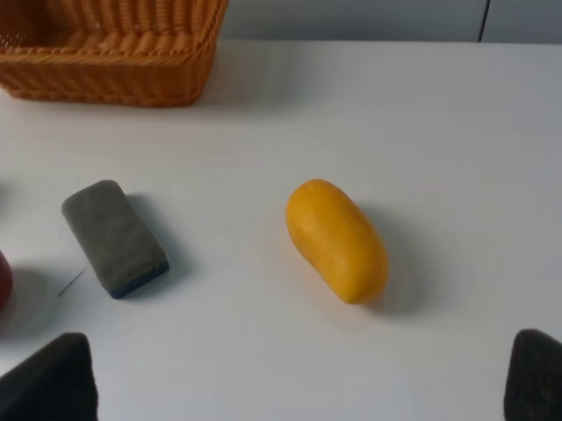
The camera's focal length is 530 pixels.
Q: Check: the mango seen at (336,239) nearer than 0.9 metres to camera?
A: yes
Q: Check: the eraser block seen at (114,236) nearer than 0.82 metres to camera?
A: yes
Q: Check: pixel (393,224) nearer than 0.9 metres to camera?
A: yes
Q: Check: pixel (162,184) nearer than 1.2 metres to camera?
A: yes
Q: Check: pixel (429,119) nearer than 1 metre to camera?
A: yes
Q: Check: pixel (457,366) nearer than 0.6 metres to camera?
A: yes
